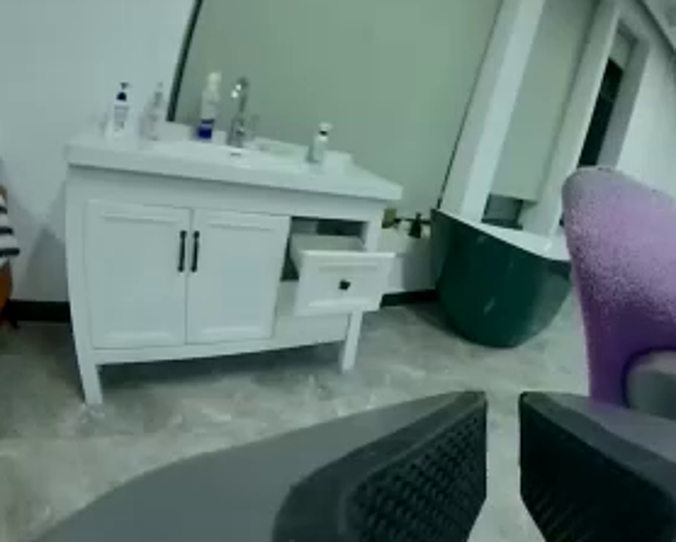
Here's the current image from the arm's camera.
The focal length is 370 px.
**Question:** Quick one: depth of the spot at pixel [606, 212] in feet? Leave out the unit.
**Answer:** 0.3

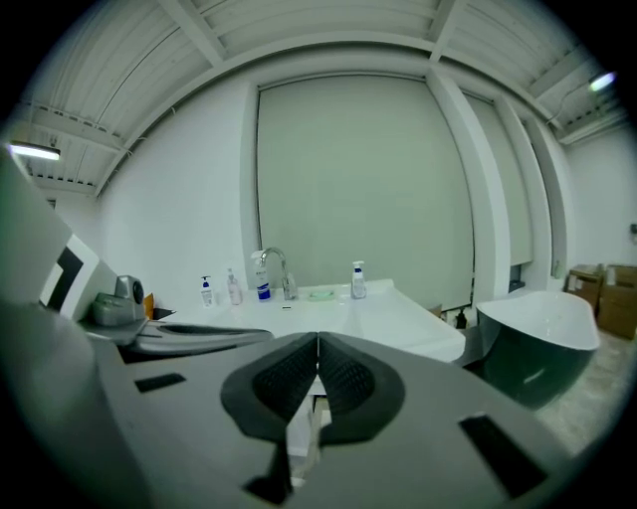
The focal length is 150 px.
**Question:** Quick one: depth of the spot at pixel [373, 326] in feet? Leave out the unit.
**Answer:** 1.3

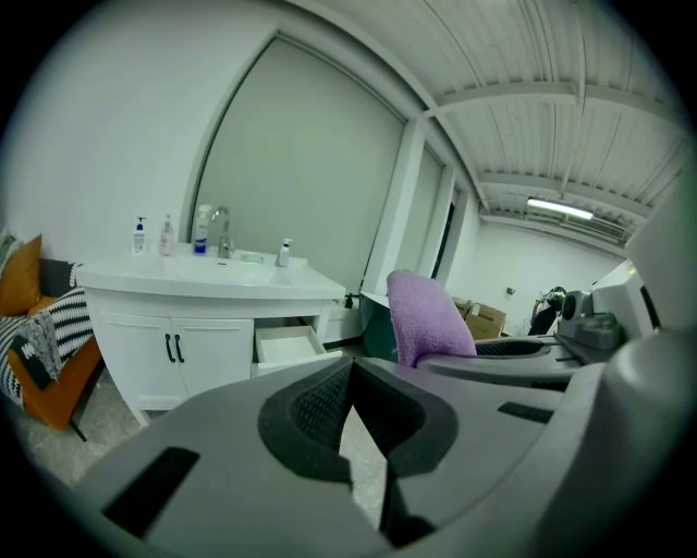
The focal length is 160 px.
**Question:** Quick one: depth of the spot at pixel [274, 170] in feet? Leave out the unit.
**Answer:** 3.1

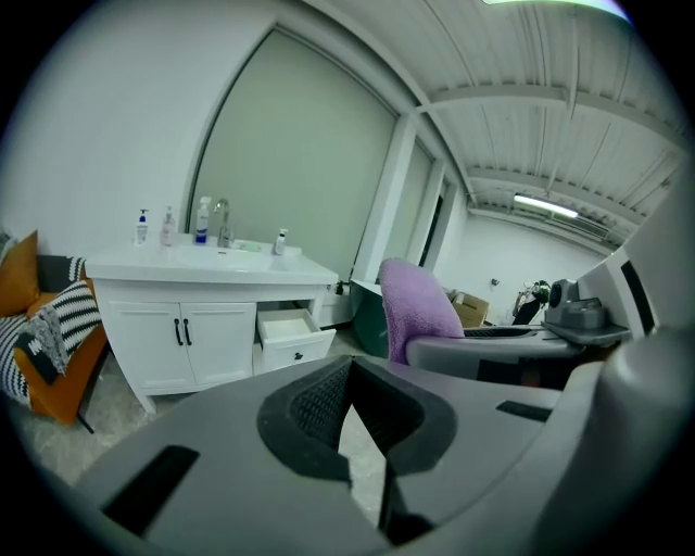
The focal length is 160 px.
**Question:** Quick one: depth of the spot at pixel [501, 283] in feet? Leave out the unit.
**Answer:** 10.1

